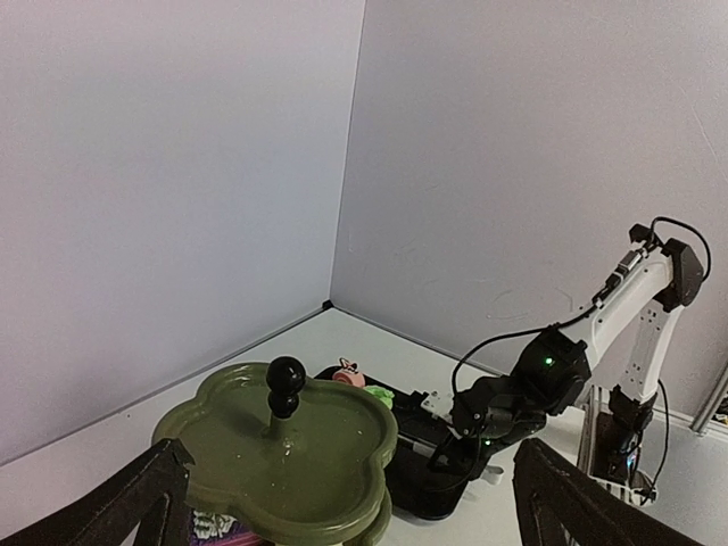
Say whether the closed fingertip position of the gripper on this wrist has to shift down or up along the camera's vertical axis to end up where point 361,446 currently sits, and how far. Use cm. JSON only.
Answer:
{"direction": "down", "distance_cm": 9.6}

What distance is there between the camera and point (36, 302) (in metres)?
0.425

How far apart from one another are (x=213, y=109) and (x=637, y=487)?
1010 mm

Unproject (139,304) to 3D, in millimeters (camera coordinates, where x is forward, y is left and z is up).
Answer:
(586, 360, -63)

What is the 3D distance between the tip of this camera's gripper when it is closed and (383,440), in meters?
0.224

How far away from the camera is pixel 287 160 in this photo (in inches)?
31.08

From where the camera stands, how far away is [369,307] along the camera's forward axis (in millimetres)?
1050

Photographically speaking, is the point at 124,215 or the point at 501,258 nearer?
the point at 124,215

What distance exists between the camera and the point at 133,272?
22.09 inches

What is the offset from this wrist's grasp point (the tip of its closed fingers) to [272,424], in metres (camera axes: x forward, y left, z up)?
(0.188, 0.062, -0.070)

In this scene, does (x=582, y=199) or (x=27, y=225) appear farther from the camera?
(x=582, y=199)

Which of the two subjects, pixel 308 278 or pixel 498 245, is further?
pixel 308 278

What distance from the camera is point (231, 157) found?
66.5cm

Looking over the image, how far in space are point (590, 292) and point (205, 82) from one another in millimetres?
854

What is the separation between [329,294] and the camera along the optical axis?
1101mm

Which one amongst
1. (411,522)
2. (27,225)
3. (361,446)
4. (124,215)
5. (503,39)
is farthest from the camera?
(503,39)

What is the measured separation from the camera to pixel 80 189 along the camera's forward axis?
1.454ft

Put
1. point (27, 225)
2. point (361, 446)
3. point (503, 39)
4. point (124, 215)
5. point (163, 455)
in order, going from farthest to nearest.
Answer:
point (503, 39)
point (124, 215)
point (27, 225)
point (361, 446)
point (163, 455)

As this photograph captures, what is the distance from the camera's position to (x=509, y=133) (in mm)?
742

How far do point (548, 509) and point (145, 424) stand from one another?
663 millimetres

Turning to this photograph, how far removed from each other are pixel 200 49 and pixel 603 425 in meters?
1.028

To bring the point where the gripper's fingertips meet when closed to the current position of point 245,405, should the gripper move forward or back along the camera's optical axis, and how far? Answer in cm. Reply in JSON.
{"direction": "forward", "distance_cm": 23.2}

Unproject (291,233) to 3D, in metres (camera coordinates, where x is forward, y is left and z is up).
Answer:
(0.879, 0.140, 0.076)

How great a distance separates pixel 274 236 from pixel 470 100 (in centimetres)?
52.2

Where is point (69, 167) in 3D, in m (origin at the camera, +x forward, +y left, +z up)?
(0.420, 0.386, 0.135)

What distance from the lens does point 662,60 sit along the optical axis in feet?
1.706

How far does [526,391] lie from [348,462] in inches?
9.46
